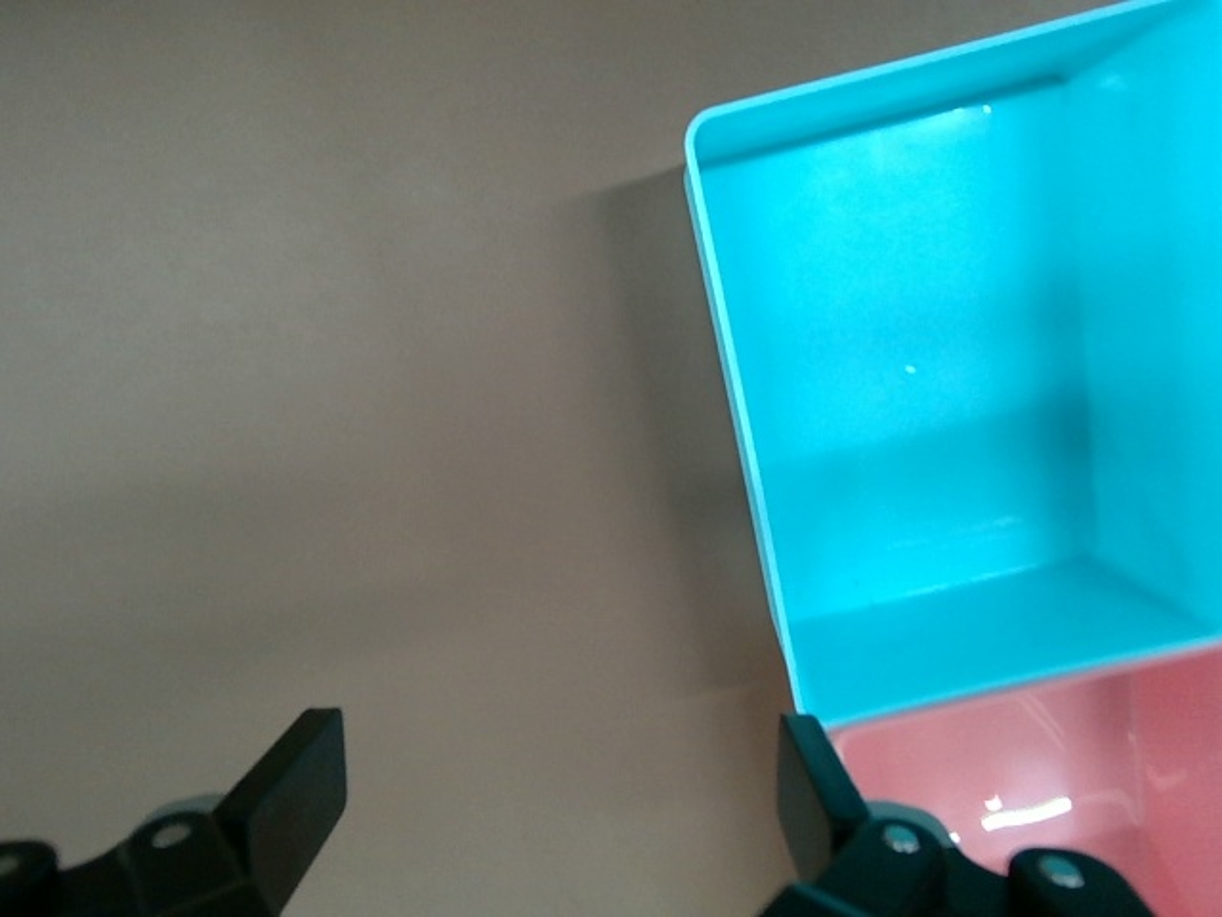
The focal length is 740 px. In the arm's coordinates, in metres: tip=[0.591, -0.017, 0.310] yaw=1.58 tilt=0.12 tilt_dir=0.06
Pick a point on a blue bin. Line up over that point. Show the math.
Blue bin: pixel (961, 243)
Spot straight below the gripper: (589, 446)
Gap right in the image ≈ 0.222 m
Gap up in the image ≈ 0.119 m
Image right, in the arm's axes = (cos(yaw), sin(yaw)) = (cos(1.58), sin(1.58)) = (-0.009, 1.000)
Image up, in the arm's axes = (-sin(yaw), cos(yaw)) = (-1.000, -0.009)
Move = gap right * image right + gap up * image up = 0.222 * (-0.009, 1.000) + 0.119 * (-1.000, -0.009) = (-0.121, 0.221) m
Target = tip + move = (0.591, -0.017) + (-0.121, 0.221) = (0.470, 0.204) m
Distance to move = sqrt((-0.121)^2 + 0.221^2) = 0.252 m
Lined up already (within 0.02 m)? 0.252 >= 0.02, so no
